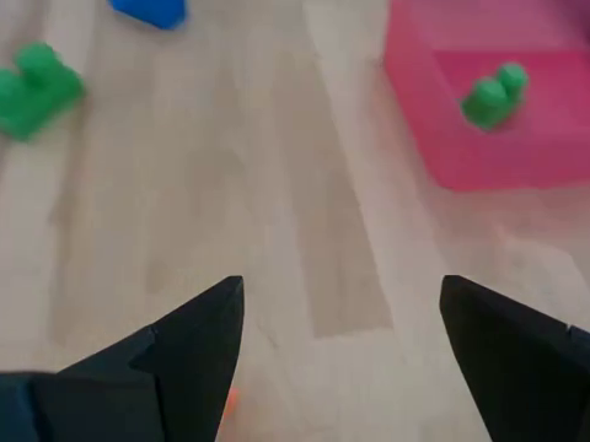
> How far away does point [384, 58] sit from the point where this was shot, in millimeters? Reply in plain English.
The camera is 350 mm from point [384, 58].
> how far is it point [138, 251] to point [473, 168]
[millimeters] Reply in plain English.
That's roughly 214 mm.
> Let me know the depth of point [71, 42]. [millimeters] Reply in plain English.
I'd say 325 mm.
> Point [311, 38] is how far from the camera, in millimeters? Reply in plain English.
It's roughly 360 mm from the lens.
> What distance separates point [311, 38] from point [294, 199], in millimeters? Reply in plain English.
Roughly 180 mm in a straight line.
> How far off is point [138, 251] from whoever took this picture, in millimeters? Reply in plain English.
Roughly 232 mm.
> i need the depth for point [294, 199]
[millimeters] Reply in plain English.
About 263 mm from the camera.
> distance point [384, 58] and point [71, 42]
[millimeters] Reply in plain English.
It comes to 260 mm.
